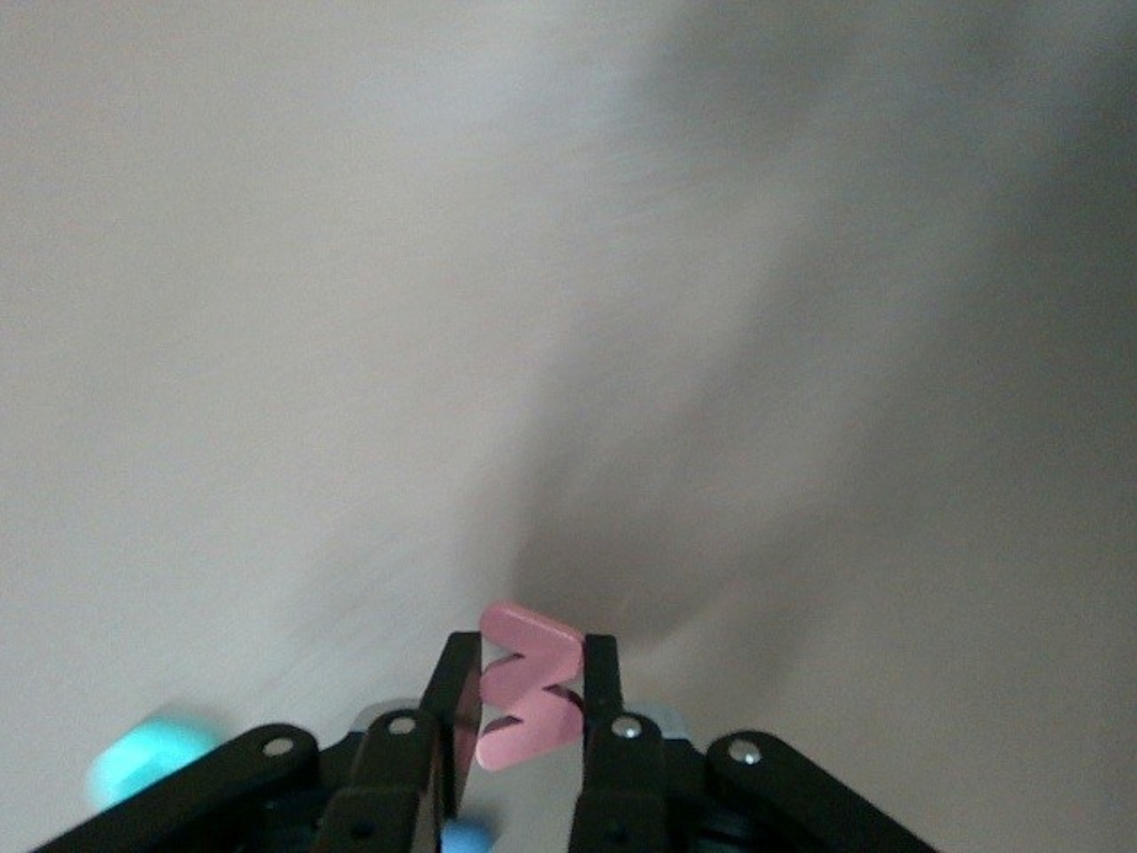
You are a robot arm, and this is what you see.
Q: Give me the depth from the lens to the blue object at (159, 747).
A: ~177 mm
